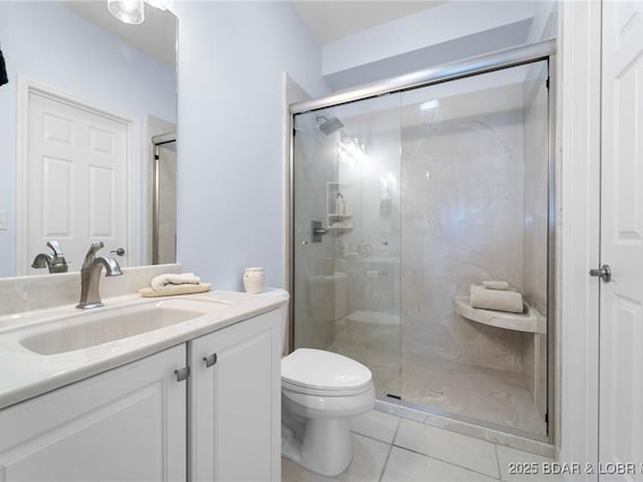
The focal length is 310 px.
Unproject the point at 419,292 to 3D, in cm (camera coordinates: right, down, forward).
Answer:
(80, 42, 260)

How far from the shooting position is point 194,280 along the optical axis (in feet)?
3.88

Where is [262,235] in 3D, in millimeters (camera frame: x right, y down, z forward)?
(-355, -31, 1821)

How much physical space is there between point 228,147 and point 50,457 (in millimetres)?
1336

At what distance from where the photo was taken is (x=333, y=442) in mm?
1332

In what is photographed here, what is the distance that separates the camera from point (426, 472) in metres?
1.35

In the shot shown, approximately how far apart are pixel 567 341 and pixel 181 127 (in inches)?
72.1

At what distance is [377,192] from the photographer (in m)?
2.35

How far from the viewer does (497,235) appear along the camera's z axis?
7.82ft

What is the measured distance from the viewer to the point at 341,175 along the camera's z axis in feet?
8.00

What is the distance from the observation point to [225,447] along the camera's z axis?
0.80m

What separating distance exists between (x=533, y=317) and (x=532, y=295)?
187 millimetres

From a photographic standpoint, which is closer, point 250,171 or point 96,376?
point 96,376

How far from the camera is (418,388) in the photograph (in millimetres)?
2039

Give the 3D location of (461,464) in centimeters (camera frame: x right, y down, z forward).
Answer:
(62, 99, 141)

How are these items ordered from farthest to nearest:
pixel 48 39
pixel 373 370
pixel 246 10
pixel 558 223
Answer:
pixel 373 370 > pixel 246 10 > pixel 558 223 > pixel 48 39

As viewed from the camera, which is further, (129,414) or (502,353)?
(502,353)

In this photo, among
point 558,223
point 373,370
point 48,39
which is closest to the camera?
point 48,39

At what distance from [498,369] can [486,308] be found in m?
0.56

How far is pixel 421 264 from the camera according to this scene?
260 cm

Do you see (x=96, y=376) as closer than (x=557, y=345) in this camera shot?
Yes

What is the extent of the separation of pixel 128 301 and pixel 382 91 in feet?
5.63

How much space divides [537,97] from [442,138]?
75cm
